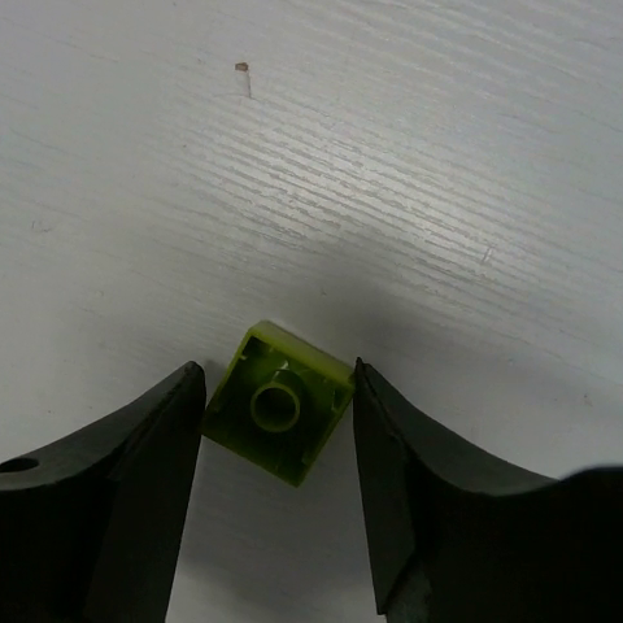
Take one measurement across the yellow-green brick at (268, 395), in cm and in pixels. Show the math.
Physical size: about 3.1 cm
Opposite edges: (226, 372), (331, 431)
Size in the image = sqrt((331 - 226)^2 + (431 - 372)^2) = 120 px
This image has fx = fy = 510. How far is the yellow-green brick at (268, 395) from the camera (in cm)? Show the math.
Distance from the camera = focal length * physical size / size in the image = 510 * 3.1 / 120 = 13.2 cm
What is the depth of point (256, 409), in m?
0.132
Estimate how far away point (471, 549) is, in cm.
5.4
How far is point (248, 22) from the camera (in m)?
0.143
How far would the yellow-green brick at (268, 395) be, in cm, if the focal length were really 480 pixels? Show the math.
Distance from the camera = focal length * physical size / size in the image = 480 * 3.1 / 120 = 12.4 cm
